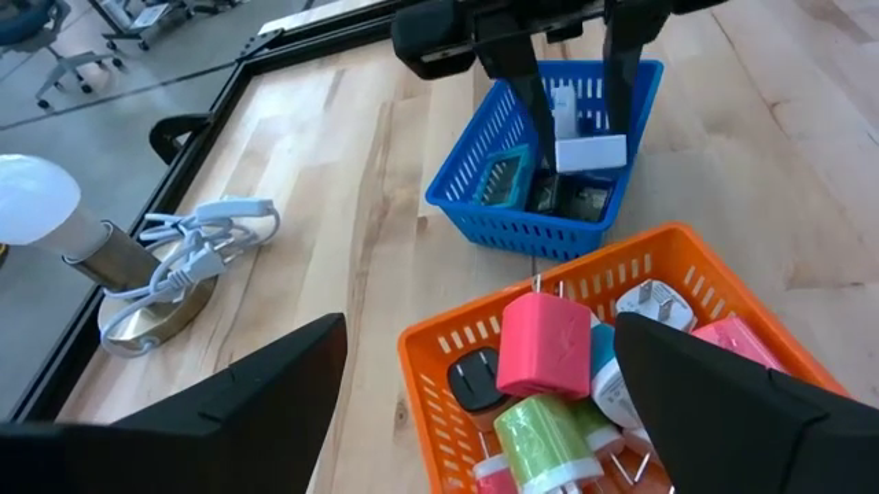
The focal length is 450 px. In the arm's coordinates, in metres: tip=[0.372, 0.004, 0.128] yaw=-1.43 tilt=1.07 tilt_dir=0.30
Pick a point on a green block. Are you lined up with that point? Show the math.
Green block: pixel (541, 439)
Spot straight below the gripper: (529, 431)
Error right in the image ≈ 0.004 m
Error up in the image ≈ -0.004 m
Image right, in the arm's axes = (cos(yaw), sin(yaw)) = (cos(-1.43), sin(-1.43)) = (0.140, -0.990)
Image up, in the arm's axes = (-sin(yaw), cos(yaw)) = (0.990, 0.140)
Move = error right × image right + error up × image up = 0.004 × (0.140, -0.990) + (-0.004) × (0.990, 0.140) = (-0.003, -0.005) m
New position = tip + move = (0.372, 0.004) + (-0.003, -0.005) = (0.369, -0.001) m
Distance to move = √((-0.003)² + (-0.005)²) = 0.006 m
Lined up (within 0.02 m)? 0.006 < 0.02, so yes
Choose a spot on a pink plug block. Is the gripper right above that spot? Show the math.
Pink plug block: pixel (541, 342)
Spot straight below the gripper: (529, 431)
Error right in the image ≈ 0.010 m
Error up in the image ≈ 0.031 m
Image right, in the arm's axes = (cos(yaw), sin(yaw)) = (cos(-1.43), sin(-1.43)) = (0.140, -0.990)
Image up, in the arm's axes = (-sin(yaw), cos(yaw)) = (0.990, 0.140)
Move = error right × image right + error up × image up = 0.010 × (0.140, -0.990) + 0.031 × (0.990, 0.140) = (0.032, -0.006) m
New position = tip + move = (0.372, 0.004) + (0.032, -0.006) = (0.404, -0.002) m
Distance to move = √(0.032² + (-0.006)²) = 0.033 m
Lined up (within 0.02 m)? 0.033 ≥ 0.02, so no
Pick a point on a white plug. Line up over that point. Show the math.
White plug: pixel (653, 305)
Spot straight below the gripper: (529, 431)
Error right in the image ≈ 0.063 m
Error up in the image ≈ 0.059 m
Image right, in the arm's axes = (cos(yaw), sin(yaw)) = (cos(-1.43), sin(-1.43)) = (0.140, -0.990)
Image up, in the arm's axes = (-sin(yaw), cos(yaw)) = (0.990, 0.140)
Move = error right × image right + error up × image up = 0.063 × (0.140, -0.990) + 0.059 × (0.990, 0.140) = (0.067, -0.054) m
New position = tip + move = (0.372, 0.004) + (0.067, -0.054) = (0.439, -0.050) m
Distance to move = √(0.067² + (-0.054)²) = 0.086 m
Lined up already (within 0.02 m)? 0.086 ≥ 0.02, so no
